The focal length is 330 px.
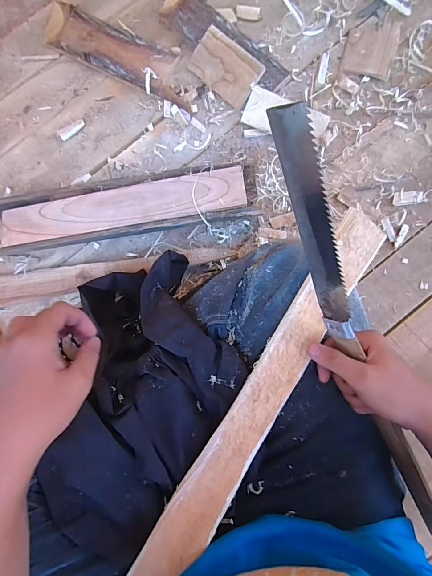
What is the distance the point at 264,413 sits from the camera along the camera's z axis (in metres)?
0.328

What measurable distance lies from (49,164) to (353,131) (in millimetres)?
532

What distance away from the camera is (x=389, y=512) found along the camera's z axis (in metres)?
0.380

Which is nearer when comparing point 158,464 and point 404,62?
point 158,464

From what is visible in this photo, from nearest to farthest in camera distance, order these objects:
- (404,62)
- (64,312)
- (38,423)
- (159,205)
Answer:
(38,423)
(64,312)
(159,205)
(404,62)

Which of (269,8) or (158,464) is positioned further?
(269,8)

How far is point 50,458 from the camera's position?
0.327m

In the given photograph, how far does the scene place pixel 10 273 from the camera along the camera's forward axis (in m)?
0.552

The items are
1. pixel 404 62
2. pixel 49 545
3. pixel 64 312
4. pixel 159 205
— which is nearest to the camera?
pixel 64 312

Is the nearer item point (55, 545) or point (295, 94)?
point (55, 545)

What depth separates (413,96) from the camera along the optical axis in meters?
0.565

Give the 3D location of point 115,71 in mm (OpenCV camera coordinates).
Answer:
(-179, -383, 581)

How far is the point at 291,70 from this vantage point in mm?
580

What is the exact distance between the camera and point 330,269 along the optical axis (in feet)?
0.874

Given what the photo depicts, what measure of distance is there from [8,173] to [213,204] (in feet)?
1.240

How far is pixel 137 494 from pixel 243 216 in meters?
0.387

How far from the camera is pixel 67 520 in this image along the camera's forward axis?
0.325 meters

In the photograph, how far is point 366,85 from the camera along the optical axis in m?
0.573

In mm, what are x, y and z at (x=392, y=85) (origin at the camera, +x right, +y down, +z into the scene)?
(308, -353, 572)

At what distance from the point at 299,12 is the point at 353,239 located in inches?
19.30

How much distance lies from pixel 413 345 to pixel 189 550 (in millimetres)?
431

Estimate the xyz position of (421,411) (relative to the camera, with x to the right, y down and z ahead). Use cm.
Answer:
(17.5, 10.5, 28.0)

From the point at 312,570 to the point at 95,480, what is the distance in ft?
0.706
